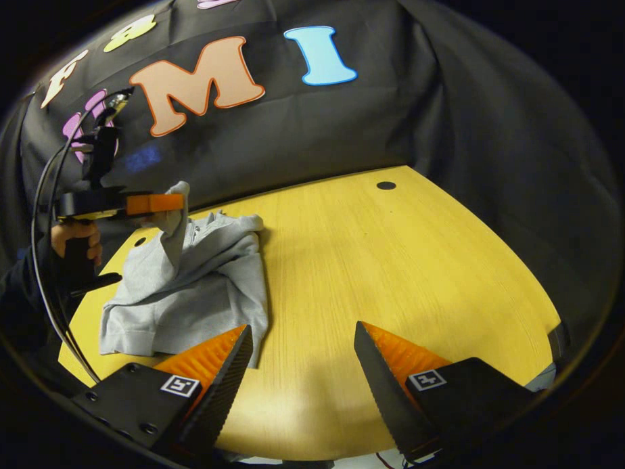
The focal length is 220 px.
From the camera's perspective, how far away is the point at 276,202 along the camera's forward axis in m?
0.612

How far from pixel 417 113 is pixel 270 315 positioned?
77.3 cm

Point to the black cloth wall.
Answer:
(474, 137)

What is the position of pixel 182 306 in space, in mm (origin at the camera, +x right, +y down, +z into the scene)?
(-221, 141, 305)

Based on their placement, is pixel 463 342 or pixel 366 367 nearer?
pixel 366 367

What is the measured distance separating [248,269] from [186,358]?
26.7cm

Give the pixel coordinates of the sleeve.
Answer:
(176, 222)

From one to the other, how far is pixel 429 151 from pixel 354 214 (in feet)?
1.476

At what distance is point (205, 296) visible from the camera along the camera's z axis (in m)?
0.329

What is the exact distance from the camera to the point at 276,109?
0.521 metres

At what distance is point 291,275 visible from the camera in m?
0.362

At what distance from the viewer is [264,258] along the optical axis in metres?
0.414

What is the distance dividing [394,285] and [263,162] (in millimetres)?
535

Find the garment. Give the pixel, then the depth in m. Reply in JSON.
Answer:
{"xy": [190, 287], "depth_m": 0.352}

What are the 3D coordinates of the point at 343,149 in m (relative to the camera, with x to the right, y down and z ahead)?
(0.098, -0.296, 0.620)

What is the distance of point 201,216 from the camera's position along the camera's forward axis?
65.1 centimetres

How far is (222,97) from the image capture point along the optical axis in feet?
1.529

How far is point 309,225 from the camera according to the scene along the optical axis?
484 mm

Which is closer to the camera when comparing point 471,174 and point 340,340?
point 340,340

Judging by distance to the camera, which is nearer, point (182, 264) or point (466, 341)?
point (466, 341)
